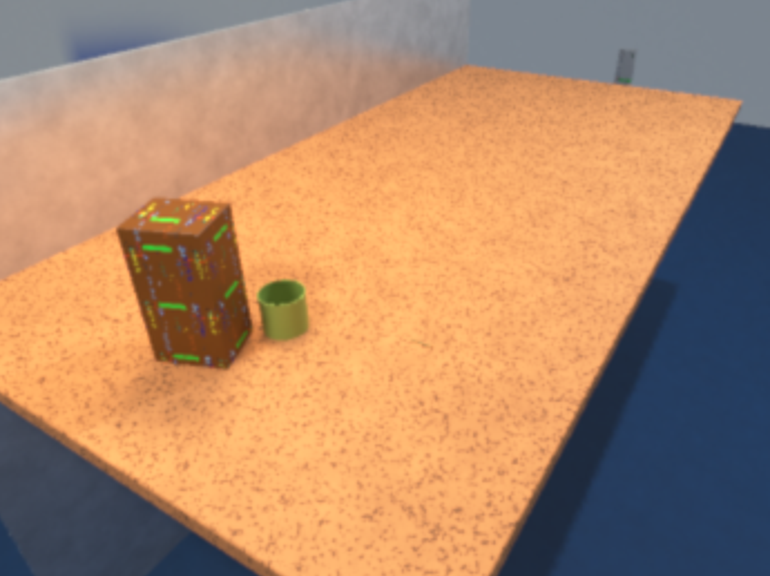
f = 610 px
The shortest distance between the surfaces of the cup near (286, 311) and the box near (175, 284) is 1.3 centimeters.
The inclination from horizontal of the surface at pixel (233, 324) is 90 degrees.
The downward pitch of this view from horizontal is 33 degrees.
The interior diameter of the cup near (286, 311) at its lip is 6.8 centimeters.
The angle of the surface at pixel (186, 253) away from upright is 0 degrees.
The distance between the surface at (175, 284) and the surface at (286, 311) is 16.1 centimeters.
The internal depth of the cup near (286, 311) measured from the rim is 5.6 centimeters.
